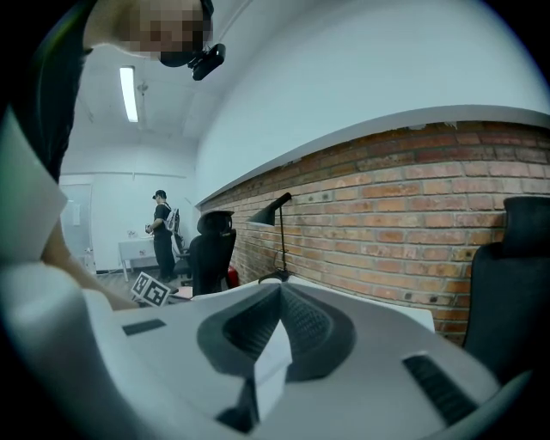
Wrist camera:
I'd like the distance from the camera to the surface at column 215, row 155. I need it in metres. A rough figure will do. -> 1.5 metres
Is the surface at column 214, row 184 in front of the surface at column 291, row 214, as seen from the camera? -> no
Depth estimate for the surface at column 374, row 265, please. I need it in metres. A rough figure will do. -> 0.4 metres
